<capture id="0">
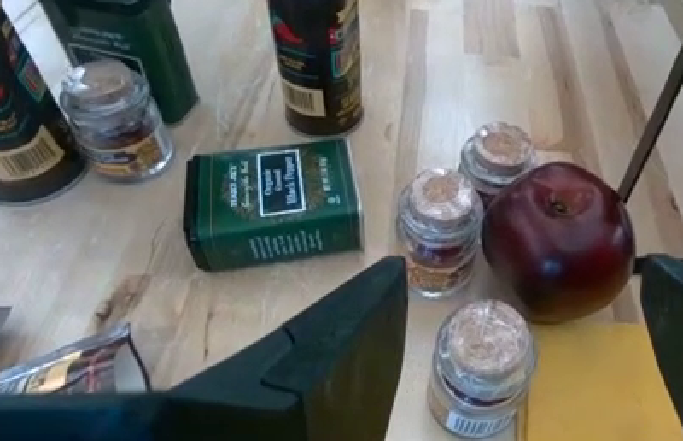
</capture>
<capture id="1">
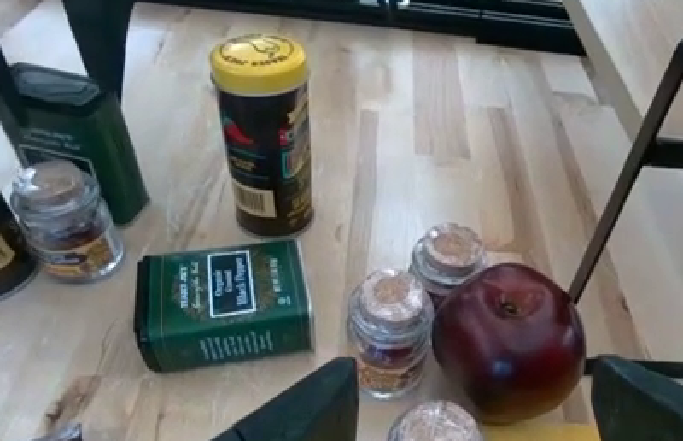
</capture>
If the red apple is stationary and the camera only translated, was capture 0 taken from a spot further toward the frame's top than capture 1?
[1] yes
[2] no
2
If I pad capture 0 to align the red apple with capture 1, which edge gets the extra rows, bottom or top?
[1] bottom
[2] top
2
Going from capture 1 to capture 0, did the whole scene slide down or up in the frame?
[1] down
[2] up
2
